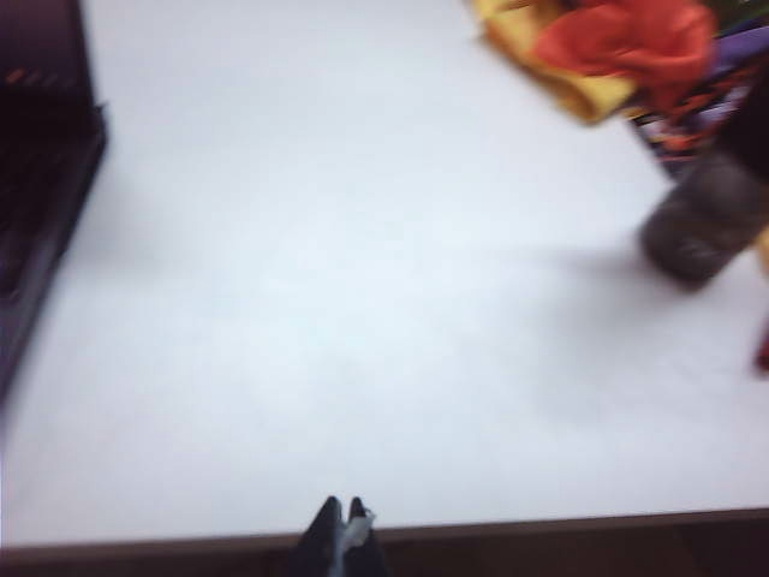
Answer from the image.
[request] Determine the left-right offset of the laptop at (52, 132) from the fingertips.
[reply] left 21.2 cm
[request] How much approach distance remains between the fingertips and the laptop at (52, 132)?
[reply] 28.0 cm
